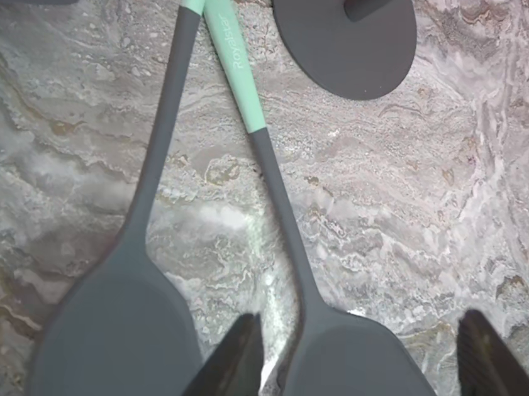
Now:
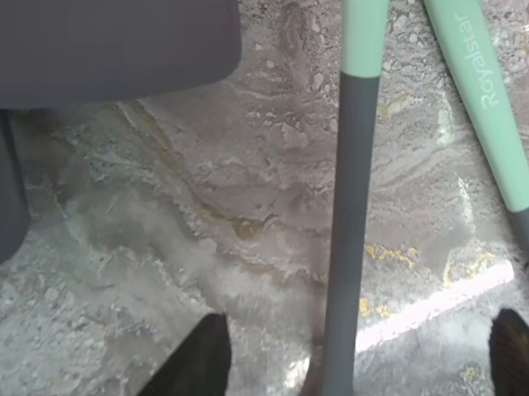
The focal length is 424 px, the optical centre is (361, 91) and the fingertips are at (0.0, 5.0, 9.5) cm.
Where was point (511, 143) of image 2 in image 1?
[250, 91]
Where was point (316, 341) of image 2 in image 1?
[107, 211]
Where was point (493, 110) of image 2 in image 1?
[240, 71]
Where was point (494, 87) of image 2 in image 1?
[241, 58]
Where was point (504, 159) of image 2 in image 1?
[246, 101]
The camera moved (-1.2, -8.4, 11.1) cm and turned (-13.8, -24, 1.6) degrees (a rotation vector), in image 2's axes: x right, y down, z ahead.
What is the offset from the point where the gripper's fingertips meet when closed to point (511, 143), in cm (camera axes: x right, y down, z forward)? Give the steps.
Same point in image 1: (250, 91)
Lens distortion: small
Corrected for the turn = (250, 91) rotated by (13.8, 24, -1.6) degrees = (430, -13)
Shift in y = -13 - 143 = -156 px
Pixels from centre = -13 - 91 = -104 px
Depth = (focal length × move down - pixels from centre × move ahead) / shift = (424 × (-8.4) - (-104) × 11.1) / (-156) = (-3561.6 - (-1154.4)) / (-156) = -2407.2 / (-156) = 15.4 cm
Right of the camera = (x - centre x) × depth / focal length = (511 - 361) × 15.4 / 424 = 5.4 cm
Down from the camera = (y - centre y) × depth / focal length = (143 - 91) × 15.4 / 424 = 1.9 cm
Offset = (right, down, depth) - fingertips = (5.4, 1.9, 15.4) - (0.0, 5.0, 9.5) = (5.4, -3.1, 5.9) cm
Would closing now pinch that exact spot? no
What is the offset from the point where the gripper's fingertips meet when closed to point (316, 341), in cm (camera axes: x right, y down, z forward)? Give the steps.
Same point in image 1: (107, 211)
Lens distortion: small
Corrected for the turn = (107, 211) rotated by (13.8, 24, -1.6) degrees = (316, 100)
Shift in y = 100 - 341 = -241 px
Pixels from centre = 100 - 91 = 9 px
Depth = (focal length × move down - pixels from centre × move ahead) / shift = (424 × (-8.4) - 9 × 11.1) / (-241) = (-3561.6 - 99.9) / (-241) = -3661.5 / (-241) = 15.2 cm
Right of the camera ≈ -1.6 cm
Down from the camera ≈ 8.4 cm
Offset = (right, down, depth) - fingertips = (-1.6, 8.4, 15.2) - (0.0, 5.0, 9.5) = (-1.6, 3.4, 5.7) cm
Would closing now pinch that exact spot? no
